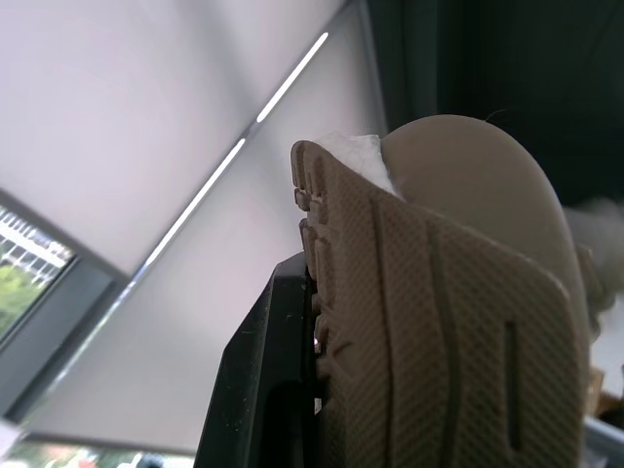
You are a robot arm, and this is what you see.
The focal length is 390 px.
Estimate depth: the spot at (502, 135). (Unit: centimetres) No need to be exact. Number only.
8

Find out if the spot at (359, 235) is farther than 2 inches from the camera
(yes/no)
yes

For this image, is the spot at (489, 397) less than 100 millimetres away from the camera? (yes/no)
yes

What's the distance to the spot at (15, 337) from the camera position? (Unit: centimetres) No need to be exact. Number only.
91

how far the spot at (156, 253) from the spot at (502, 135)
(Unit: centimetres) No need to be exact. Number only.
116

